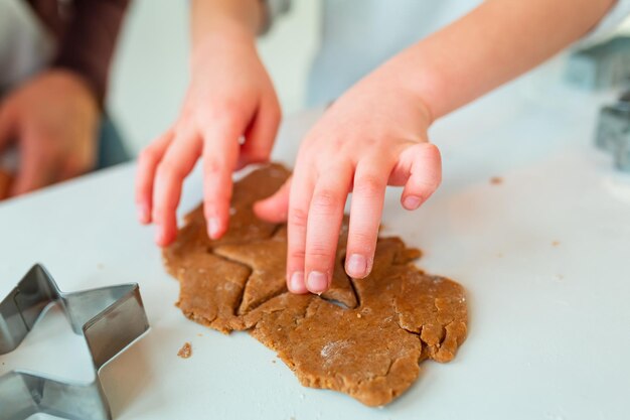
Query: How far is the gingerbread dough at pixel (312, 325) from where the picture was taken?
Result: Its depth is about 40.1 centimetres.
